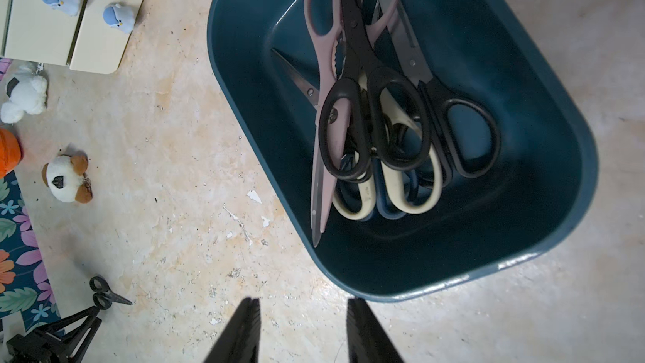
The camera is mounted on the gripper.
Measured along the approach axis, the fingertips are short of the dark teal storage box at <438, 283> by 4.4 cm.
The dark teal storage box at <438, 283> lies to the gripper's right.
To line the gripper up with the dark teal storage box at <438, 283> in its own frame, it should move 8.1 cm right and 3.7 cm down.
